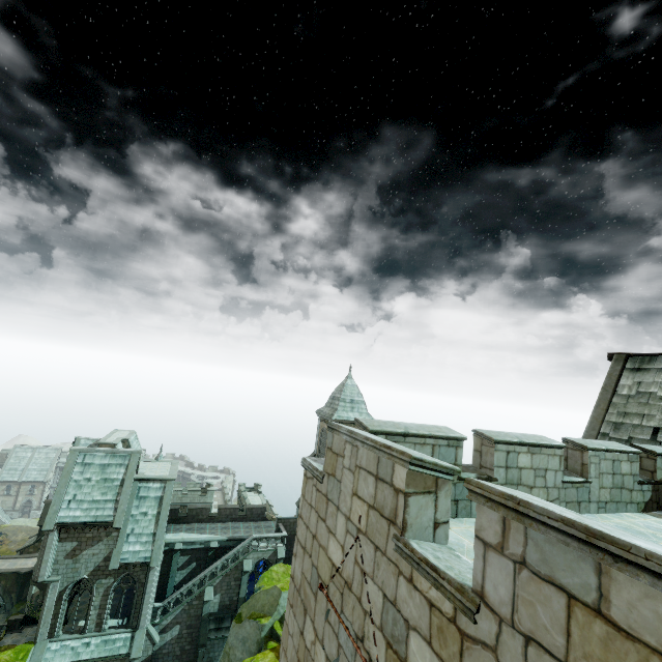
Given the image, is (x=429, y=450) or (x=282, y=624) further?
(x=282, y=624)

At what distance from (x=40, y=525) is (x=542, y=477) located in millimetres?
71848

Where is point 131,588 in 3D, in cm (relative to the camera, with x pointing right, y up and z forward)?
(-2055, -2667, 3400)

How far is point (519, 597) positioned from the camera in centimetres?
221

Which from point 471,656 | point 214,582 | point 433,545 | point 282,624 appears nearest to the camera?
point 471,656

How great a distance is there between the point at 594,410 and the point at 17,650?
4182 cm

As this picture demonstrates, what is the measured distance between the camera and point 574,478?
8.41 m

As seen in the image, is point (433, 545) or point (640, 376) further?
point (640, 376)

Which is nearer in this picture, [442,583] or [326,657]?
[442,583]

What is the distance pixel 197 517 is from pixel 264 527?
752 centimetres

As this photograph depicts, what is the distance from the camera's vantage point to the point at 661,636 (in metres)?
1.58

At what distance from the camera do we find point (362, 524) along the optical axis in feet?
13.6

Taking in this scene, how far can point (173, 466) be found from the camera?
116ft

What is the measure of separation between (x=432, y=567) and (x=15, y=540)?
3575 inches

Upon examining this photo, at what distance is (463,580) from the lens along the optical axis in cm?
277

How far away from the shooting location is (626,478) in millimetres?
9093

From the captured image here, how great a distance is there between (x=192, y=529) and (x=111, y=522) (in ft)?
31.3

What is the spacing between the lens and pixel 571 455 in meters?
8.94

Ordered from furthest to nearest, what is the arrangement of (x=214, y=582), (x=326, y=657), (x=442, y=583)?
1. (x=214, y=582)
2. (x=326, y=657)
3. (x=442, y=583)

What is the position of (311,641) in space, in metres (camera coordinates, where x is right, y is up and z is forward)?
(-0.29, -4.58, 4.85)

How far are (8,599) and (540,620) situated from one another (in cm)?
6852

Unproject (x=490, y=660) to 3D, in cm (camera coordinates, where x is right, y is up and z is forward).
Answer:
(112, -233, 233)

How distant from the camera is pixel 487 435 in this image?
7.63m
